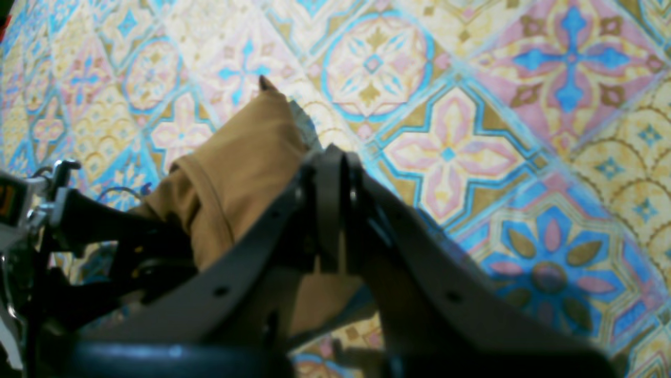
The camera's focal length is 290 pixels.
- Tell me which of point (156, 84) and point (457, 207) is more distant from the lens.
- Point (156, 84)
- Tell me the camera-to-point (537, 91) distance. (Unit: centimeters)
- About 17.7 centimetres
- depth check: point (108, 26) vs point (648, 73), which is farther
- Point (108, 26)
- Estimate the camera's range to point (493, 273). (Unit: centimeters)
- About 17.4 centimetres
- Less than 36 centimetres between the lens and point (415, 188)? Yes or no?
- Yes
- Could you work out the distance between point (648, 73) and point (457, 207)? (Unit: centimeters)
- About 12.6 centimetres
